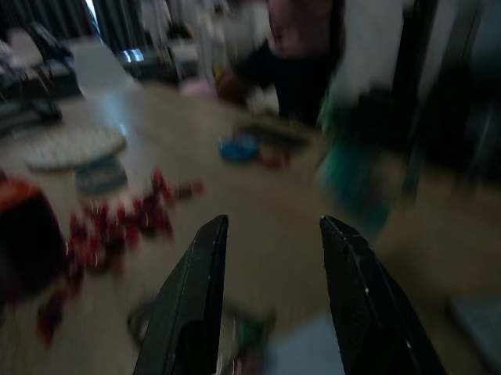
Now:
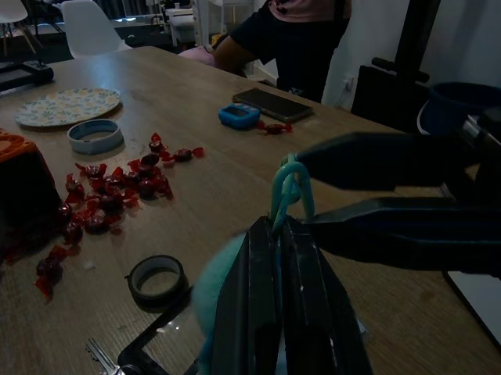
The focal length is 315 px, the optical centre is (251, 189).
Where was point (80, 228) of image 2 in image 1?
[81, 270]
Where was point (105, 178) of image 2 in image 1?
[108, 217]
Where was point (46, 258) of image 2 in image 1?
[47, 303]
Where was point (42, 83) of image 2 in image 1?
[51, 124]
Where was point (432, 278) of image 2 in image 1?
[434, 311]
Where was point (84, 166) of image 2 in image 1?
[88, 206]
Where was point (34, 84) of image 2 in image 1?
[43, 126]
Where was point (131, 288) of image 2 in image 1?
[131, 328]
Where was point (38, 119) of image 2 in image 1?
[46, 161]
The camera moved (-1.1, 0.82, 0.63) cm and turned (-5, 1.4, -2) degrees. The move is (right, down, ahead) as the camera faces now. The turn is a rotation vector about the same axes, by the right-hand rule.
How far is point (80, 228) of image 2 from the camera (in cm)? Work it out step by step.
Match in image 1: (81, 270)
Lens distortion: small
Without the rotation = (81, 270) rotated by (5, -1.4, 2) degrees = (72, 236)
Disparity in x = 72 - 80 = -8 px, too small to triangulate
Depth by eye: about 33.2 cm
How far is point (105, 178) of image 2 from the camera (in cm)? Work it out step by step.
Match in image 1: (108, 217)
Lens distortion: small
Without the rotation = (108, 217) rotated by (5, -1.4, 2) degrees = (99, 184)
Disparity in x = 99 - 105 = -6 px, too small to triangulate
Depth by eye: about 40.0 cm
